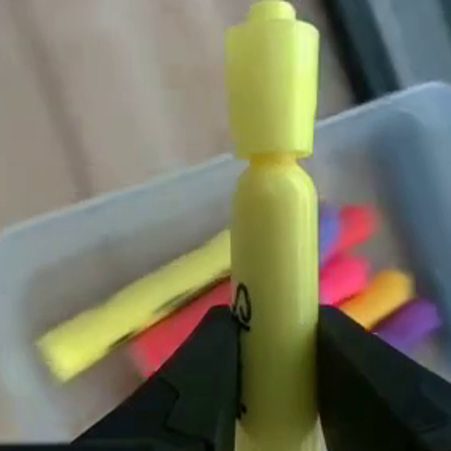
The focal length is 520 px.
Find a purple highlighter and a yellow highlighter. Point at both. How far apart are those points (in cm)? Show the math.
Purple highlighter: pixel (413, 322), depth ≈ 23.7 cm
Yellow highlighter: pixel (274, 42), depth ≈ 9.3 cm
Gap across the image ≈ 10.2 cm
Depth gap = 23.7 - 9.3 = 14.4 cm
Total distance = √(gap across the image² + depth gap²) = √(10.2² + 14.4²) = 17.6 cm
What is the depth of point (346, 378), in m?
0.08
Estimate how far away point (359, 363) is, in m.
0.08
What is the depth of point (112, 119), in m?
0.21
